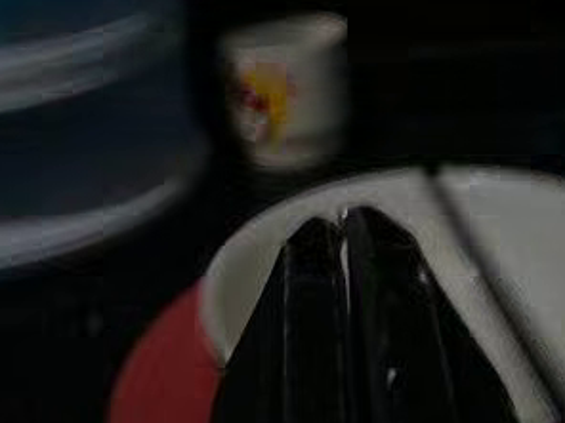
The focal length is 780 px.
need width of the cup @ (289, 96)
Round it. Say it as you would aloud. seven centimetres
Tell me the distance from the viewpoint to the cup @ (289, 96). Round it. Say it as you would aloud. forty-eight centimetres
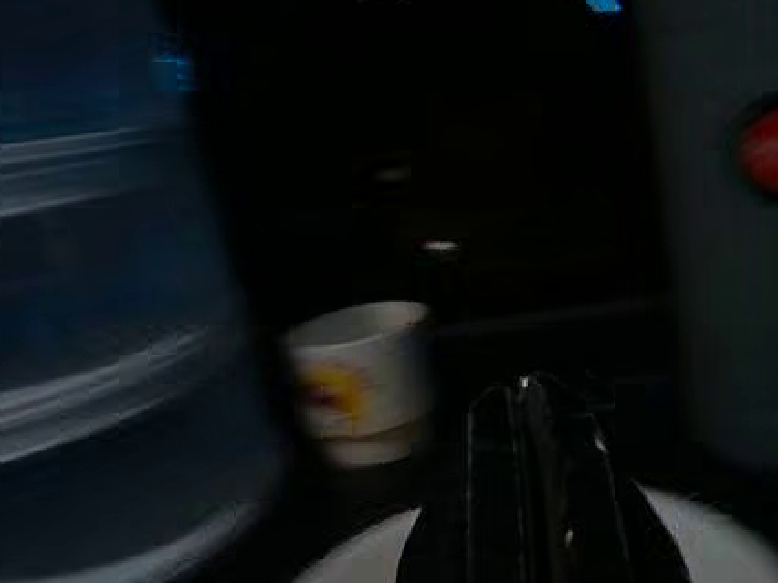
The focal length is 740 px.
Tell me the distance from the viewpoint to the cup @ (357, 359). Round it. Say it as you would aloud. forty-three centimetres
